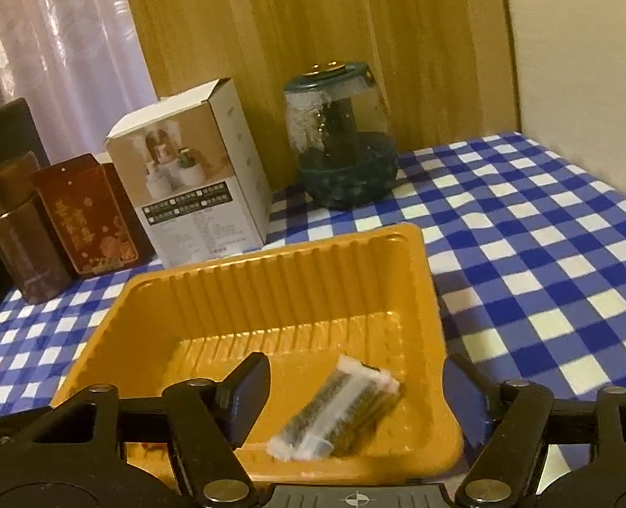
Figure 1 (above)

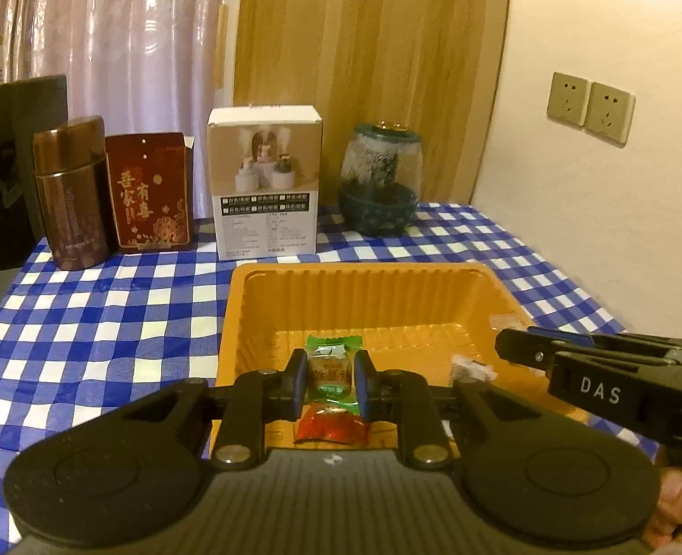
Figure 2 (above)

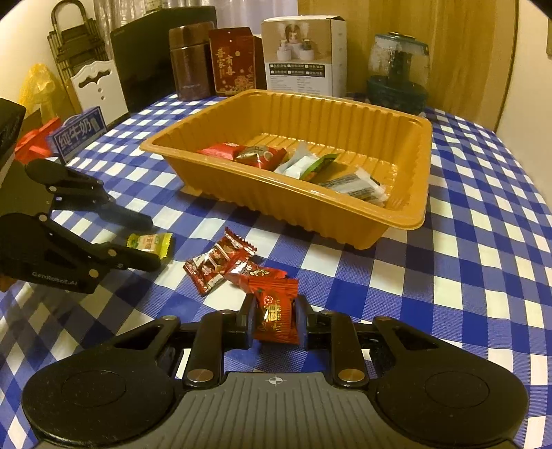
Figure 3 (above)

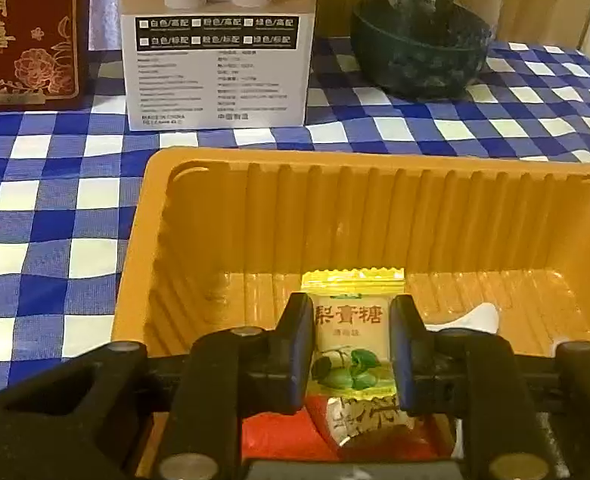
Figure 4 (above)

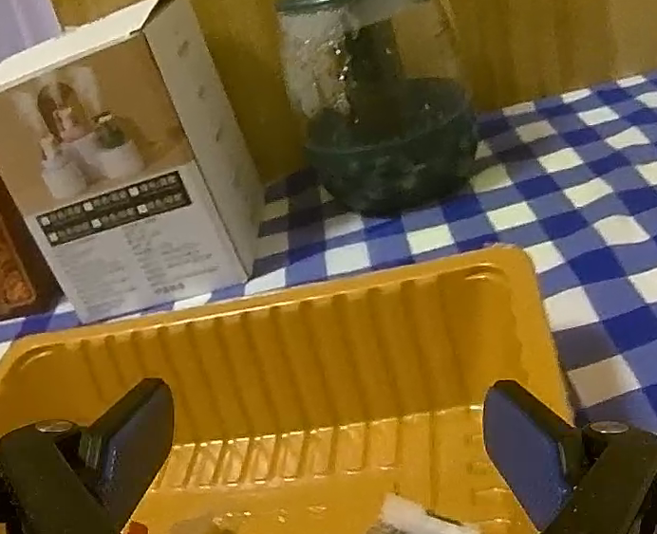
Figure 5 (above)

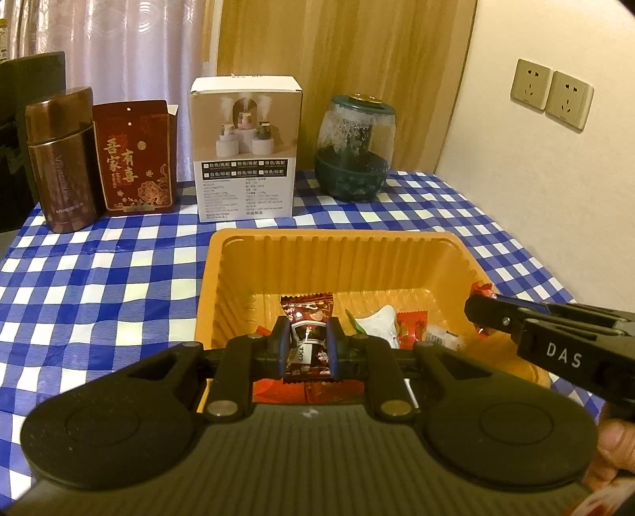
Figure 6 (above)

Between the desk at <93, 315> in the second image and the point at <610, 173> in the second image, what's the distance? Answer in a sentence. distance from the desk at <93, 315> in the second image to the point at <610, 173> in the second image is roughly 73.1 centimeters
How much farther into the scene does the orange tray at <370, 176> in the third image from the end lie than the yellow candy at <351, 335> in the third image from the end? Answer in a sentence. The additional distance from the camera to the orange tray at <370, 176> in the third image from the end, beyond the yellow candy at <351, 335> in the third image from the end, is 14.4 centimeters.
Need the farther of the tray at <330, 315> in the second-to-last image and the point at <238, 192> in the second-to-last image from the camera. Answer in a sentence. Of the tray at <330, 315> in the second-to-last image and the point at <238, 192> in the second-to-last image, the more distant from the viewpoint is the point at <238, 192> in the second-to-last image.
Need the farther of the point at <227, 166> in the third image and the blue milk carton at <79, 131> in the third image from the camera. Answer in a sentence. Depth comparison of the point at <227, 166> in the third image and the blue milk carton at <79, 131> in the third image: the farther is the blue milk carton at <79, 131> in the third image.
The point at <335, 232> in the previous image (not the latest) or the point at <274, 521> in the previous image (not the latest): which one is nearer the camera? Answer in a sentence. Comparing the point at <335, 232> in the previous image (not the latest) and the point at <274, 521> in the previous image (not the latest), the smaller distance from the camera belongs to the point at <274, 521> in the previous image (not the latest).
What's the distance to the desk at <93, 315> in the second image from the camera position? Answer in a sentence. Along the camera's viewing axis, the desk at <93, 315> in the second image is 29.9 centimeters out.
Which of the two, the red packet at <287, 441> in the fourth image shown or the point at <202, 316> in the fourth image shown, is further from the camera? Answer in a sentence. In terms of distance to the camera, between the red packet at <287, 441> in the fourth image shown and the point at <202, 316> in the fourth image shown the larger belongs to the point at <202, 316> in the fourth image shown.
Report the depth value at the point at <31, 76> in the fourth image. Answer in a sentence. In camera coordinates, the point at <31, 76> in the fourth image has a depth of 37.6 centimeters.
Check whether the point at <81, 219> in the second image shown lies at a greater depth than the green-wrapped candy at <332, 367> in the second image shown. yes
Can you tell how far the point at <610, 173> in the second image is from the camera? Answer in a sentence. The camera sees the point at <610, 173> in the second image at a depth of 38.0 centimeters.
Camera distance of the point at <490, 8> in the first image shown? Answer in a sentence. From where the picture was taken, the point at <490, 8> in the first image shown is about 52.7 centimeters away.
